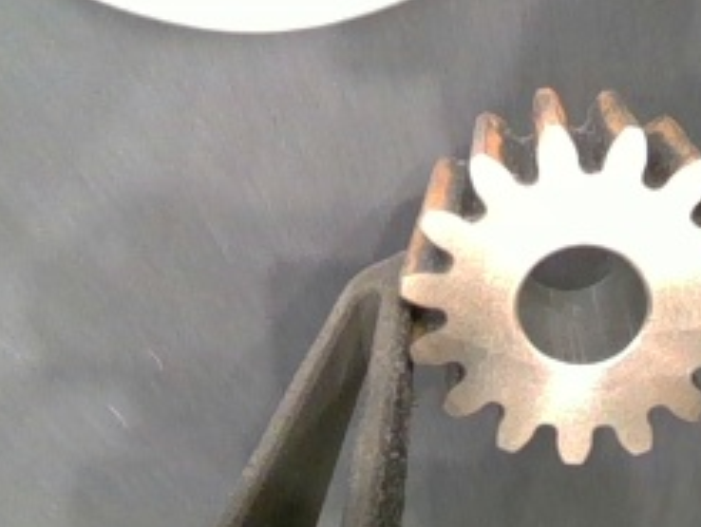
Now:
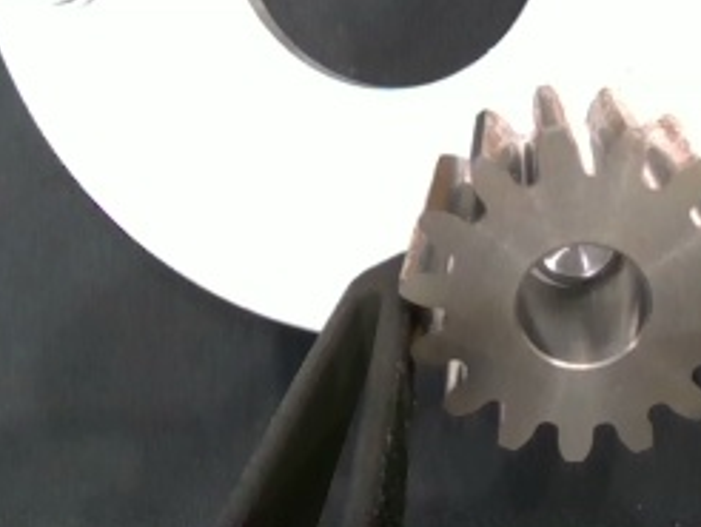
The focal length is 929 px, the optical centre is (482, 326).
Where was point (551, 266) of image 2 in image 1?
moved
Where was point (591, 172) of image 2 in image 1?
moved
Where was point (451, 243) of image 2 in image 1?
moved
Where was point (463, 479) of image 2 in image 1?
[327, 177]
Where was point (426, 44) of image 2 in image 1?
out of view
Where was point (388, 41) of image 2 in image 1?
out of view
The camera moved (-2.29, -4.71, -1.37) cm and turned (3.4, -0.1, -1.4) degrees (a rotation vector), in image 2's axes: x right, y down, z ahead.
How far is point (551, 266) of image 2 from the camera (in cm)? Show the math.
Match in image 1: it moved, so can't triangulate
Depth by eye: about 12.2 cm
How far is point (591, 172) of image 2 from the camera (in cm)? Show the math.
Match in image 1: it moved, so can't triangulate
Depth by eye: about 9.9 cm
